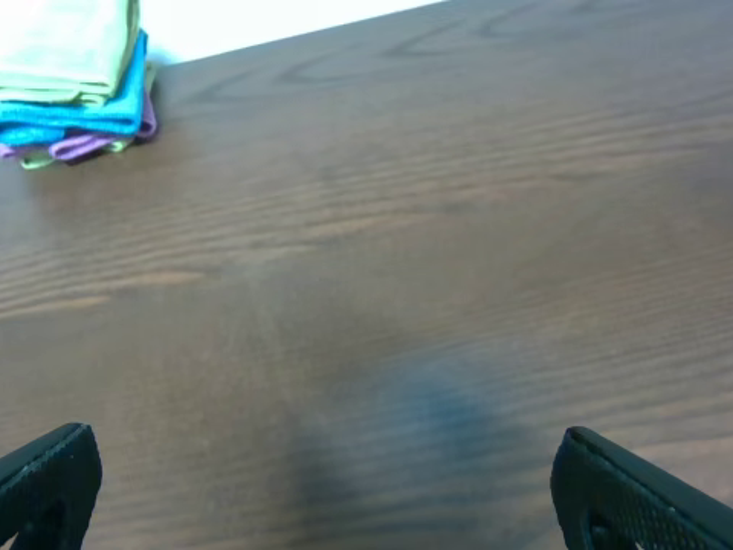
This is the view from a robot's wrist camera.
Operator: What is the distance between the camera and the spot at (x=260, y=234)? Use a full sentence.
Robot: The camera is separated from the spot at (x=260, y=234) by 0.334 metres.
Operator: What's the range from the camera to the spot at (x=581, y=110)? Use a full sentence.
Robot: The spot at (x=581, y=110) lies at roughly 0.401 metres from the camera.
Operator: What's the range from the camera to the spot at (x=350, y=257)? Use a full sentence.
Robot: Looking through the camera, the spot at (x=350, y=257) is about 0.312 metres away.
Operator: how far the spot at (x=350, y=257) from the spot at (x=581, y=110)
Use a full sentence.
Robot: A string stretched from the spot at (x=350, y=257) to the spot at (x=581, y=110) would measure 0.230 metres.
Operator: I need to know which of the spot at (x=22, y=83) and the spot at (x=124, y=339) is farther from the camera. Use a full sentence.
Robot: For the spot at (x=22, y=83) versus the spot at (x=124, y=339), the deeper object is the spot at (x=22, y=83).
